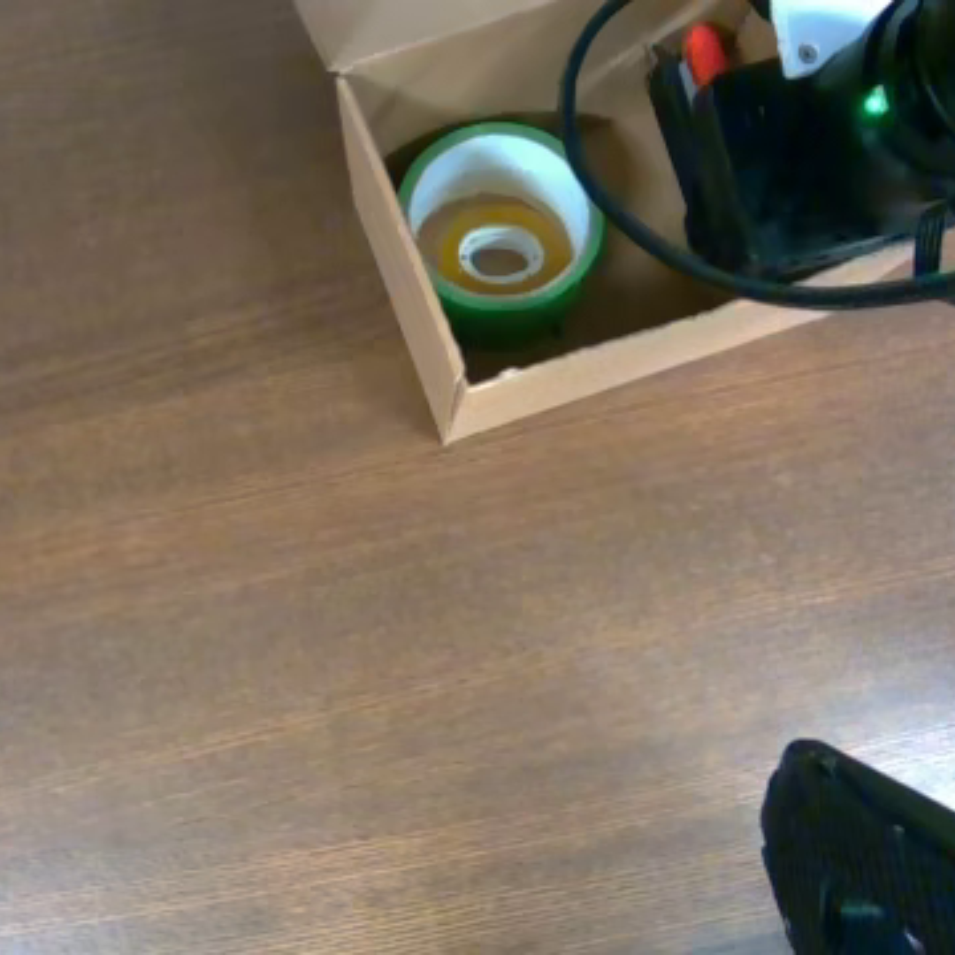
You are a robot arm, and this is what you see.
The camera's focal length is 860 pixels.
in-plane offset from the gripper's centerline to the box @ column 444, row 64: 0.04 m right and 0.07 m up
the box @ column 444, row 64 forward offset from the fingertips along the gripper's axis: 0.34 m
